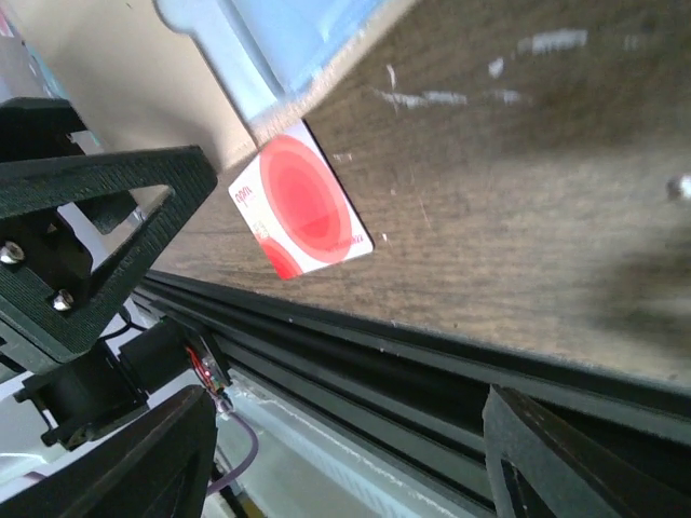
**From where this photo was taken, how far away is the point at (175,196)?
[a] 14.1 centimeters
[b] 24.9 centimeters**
a

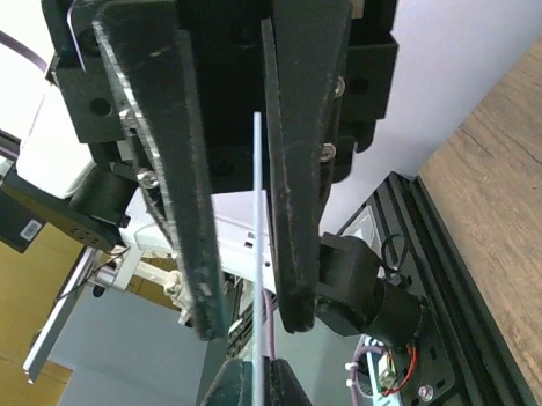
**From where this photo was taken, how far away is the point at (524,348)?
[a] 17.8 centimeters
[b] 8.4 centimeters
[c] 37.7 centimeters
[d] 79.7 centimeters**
c

